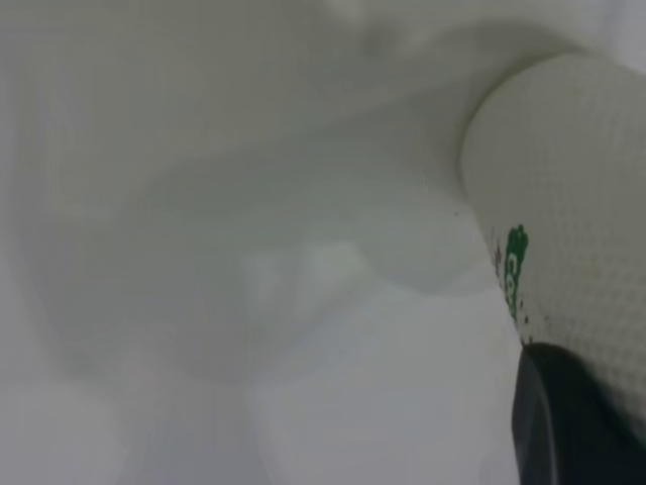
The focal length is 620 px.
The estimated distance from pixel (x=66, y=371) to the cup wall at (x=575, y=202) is 17.9 centimetres.
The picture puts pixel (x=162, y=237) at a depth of 20.5 centimetres.
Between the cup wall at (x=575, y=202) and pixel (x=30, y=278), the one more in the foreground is the cup wall at (x=575, y=202).
